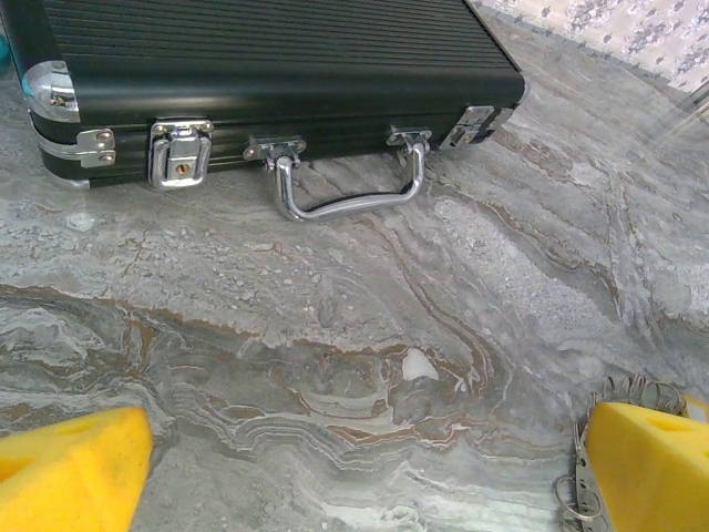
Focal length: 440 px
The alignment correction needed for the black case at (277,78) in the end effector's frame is 42 millimeters left and 64 millimeters up.
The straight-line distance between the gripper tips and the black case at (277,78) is 170 millimeters.
